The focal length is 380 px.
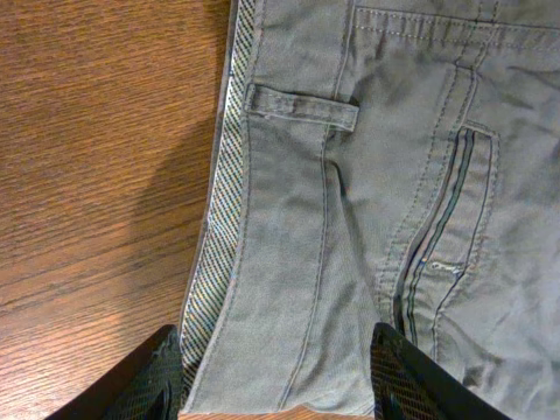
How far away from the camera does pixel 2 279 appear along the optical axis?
0.154 m

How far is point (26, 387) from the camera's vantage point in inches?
6.46

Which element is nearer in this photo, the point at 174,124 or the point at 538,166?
the point at 174,124

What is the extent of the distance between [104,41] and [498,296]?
23.5 centimetres

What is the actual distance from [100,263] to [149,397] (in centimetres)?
10.5

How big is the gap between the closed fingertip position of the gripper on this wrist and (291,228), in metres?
0.084

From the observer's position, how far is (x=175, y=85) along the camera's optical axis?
0.157 meters

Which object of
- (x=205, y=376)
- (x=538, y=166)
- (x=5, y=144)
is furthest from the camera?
(x=538, y=166)

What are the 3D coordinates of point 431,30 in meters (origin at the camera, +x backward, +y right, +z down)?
(-0.180, 0.072, -0.085)

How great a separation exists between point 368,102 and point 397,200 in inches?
1.99

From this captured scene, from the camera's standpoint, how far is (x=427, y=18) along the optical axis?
0.177 meters

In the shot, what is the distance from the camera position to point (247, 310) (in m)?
0.173

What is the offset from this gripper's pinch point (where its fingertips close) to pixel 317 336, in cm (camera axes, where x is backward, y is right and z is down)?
(-8.9, 2.0, 2.8)

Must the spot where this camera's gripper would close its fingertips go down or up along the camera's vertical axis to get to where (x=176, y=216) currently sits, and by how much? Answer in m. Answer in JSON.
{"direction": "up", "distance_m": 0.031}

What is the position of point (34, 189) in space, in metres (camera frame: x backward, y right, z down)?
(-0.151, -0.099, -0.008)

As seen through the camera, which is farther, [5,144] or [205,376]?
[205,376]

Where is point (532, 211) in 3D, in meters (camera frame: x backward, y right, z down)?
(-0.209, 0.141, 0.001)

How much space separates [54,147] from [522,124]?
0.226 m

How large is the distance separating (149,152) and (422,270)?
14.7 cm

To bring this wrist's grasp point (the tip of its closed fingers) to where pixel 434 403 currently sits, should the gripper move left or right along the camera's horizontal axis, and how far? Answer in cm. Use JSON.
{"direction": "right", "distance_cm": 2.6}

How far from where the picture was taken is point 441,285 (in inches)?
8.02

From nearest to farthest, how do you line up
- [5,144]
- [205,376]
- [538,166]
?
1. [5,144]
2. [205,376]
3. [538,166]

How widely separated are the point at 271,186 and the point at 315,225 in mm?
28

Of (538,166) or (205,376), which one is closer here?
(205,376)

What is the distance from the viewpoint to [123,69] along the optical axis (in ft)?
0.497

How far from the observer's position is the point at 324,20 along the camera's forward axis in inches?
6.50

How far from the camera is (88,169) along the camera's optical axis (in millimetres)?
155
